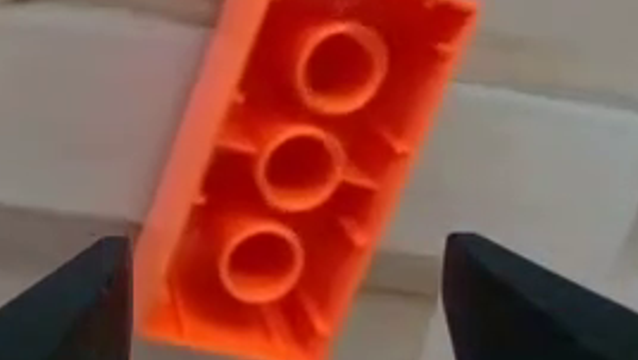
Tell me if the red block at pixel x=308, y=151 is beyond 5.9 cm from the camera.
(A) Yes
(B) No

(A)

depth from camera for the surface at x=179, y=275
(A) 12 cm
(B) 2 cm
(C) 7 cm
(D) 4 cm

(A)

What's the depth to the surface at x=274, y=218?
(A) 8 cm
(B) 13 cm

(B)

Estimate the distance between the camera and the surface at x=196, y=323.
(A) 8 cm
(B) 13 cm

(B)

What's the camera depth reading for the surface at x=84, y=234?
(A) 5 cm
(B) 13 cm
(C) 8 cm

(B)

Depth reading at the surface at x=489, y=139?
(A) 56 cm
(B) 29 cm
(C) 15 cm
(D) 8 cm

(C)

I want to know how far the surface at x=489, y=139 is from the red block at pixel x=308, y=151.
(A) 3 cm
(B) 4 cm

(B)

